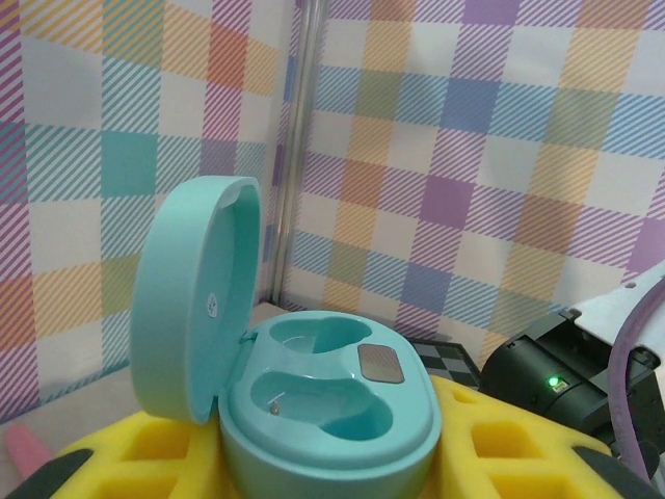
- Euclidean distance the spot at (620, 283) to the spot at (534, 391) (centimeters): 58.3
- depth reading for the spot at (615, 210) (centimeters): 65.1
- Distance (the spot at (569, 175), the spot at (193, 435)) (centimeters): 75.8
- the spot at (620, 283) depth value (centimeters): 66.4
- estimated depth of the spot at (444, 337) (centimeters): 81.7
- the spot at (569, 175) z-depth (centimeters): 67.2
- the spot at (444, 337) ↔ the spot at (615, 210) distance (centimeters): 37.1
